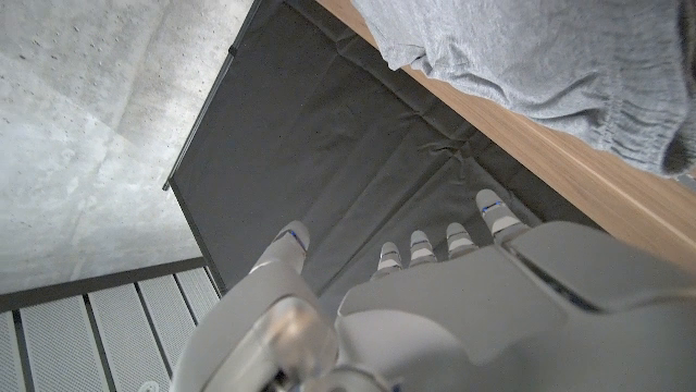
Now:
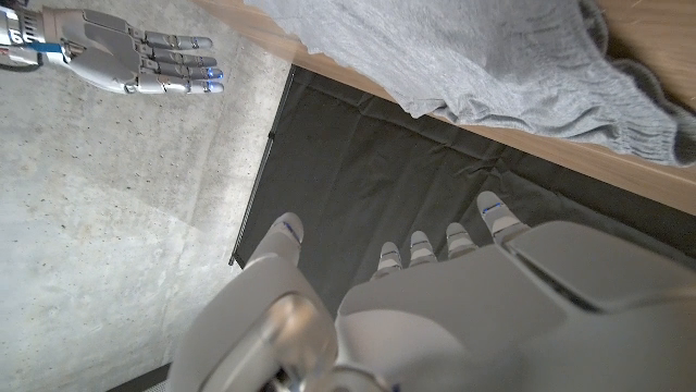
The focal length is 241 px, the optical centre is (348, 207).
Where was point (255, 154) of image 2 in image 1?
[210, 69]
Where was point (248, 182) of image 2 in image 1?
[198, 101]
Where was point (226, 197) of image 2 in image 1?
[168, 111]
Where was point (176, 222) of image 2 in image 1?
[96, 123]
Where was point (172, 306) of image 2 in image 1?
[86, 221]
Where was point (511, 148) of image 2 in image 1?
[480, 134]
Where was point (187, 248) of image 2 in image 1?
[111, 159]
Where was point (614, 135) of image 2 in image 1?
[599, 122]
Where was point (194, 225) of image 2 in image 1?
[121, 134]
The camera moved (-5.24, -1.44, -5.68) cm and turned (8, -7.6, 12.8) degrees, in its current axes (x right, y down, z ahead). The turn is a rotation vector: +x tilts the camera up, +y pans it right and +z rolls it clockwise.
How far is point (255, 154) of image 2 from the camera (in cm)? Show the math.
In image 1: (210, 69)
Lens distortion: small, but non-square pixels can throw off triangulation
Estimated depth ≈ 110.7 cm
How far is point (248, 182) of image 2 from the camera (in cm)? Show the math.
In image 1: (198, 101)
Lens distortion: small, but non-square pixels can throw off triangulation
Estimated depth ≈ 116.1 cm
